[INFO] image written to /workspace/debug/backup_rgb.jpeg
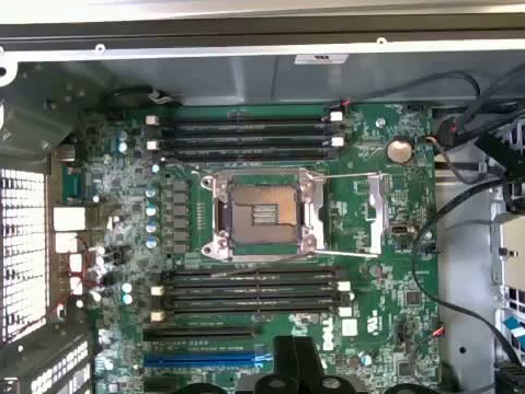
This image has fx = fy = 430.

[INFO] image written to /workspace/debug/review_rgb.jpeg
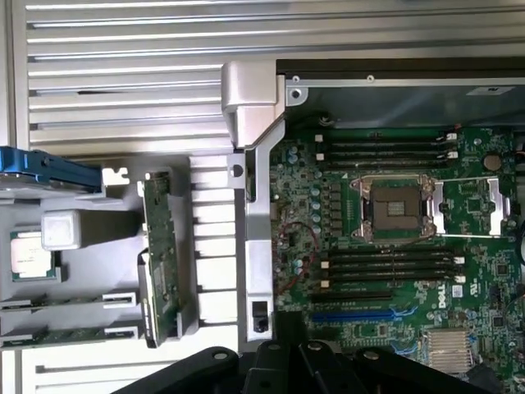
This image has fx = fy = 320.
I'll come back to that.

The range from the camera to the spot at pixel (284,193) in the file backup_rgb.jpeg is 357 millimeters.
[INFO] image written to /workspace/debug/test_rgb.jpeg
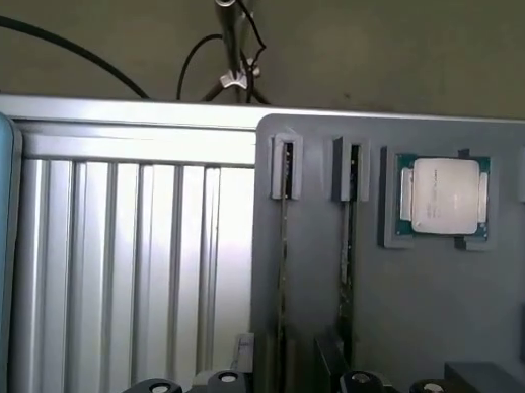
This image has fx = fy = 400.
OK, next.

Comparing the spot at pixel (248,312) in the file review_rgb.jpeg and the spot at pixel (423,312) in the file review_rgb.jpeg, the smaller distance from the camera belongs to the spot at pixel (248,312) in the file review_rgb.jpeg.
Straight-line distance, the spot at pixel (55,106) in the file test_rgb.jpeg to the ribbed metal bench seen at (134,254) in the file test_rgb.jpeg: 101 millimeters.
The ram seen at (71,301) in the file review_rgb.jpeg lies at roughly 352 millimeters from the camera.
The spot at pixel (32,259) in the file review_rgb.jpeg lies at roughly 349 millimeters from the camera.
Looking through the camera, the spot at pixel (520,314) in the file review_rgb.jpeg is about 362 millimeters away.
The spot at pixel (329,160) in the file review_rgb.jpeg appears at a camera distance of 361 millimeters.
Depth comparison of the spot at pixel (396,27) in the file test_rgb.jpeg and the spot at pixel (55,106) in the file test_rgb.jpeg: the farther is the spot at pixel (396,27) in the file test_rgb.jpeg.
